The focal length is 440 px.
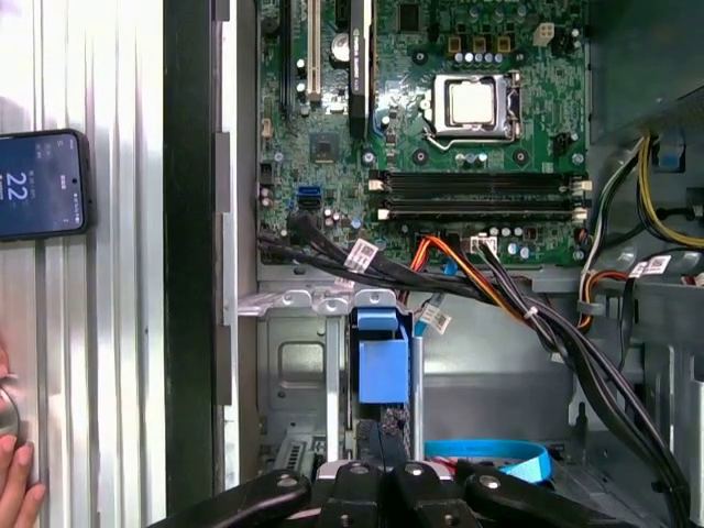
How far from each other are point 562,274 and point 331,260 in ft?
0.617

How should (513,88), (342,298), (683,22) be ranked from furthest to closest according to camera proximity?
(513,88) → (683,22) → (342,298)

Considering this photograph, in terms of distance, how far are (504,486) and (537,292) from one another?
0.844 ft

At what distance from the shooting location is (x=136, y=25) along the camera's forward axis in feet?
1.104

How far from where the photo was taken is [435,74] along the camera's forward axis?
0.324 m

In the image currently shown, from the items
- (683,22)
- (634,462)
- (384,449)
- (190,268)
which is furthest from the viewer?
(634,462)

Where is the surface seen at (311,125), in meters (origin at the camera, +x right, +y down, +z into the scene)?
(-0.029, -0.107, 0.323)

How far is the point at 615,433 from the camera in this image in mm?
221

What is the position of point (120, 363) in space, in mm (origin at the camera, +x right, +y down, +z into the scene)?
(-180, 73, 339)

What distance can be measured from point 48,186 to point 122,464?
223 mm

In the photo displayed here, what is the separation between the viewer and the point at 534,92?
325 mm

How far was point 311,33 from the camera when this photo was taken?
31.3cm

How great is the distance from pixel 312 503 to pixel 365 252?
0.531ft

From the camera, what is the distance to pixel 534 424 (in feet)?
1.129

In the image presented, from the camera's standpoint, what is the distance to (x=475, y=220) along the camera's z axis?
0.318 meters

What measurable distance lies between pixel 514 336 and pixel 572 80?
0.653 feet

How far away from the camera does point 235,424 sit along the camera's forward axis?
0.569ft

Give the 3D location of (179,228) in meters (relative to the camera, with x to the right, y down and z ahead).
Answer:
(-0.065, -0.016, 0.165)

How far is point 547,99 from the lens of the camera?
1.065 feet

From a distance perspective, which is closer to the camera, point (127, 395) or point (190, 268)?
point (190, 268)

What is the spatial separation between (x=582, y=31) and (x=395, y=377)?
30.9cm

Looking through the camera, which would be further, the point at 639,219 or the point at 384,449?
the point at 639,219

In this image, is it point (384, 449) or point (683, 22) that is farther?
point (683, 22)
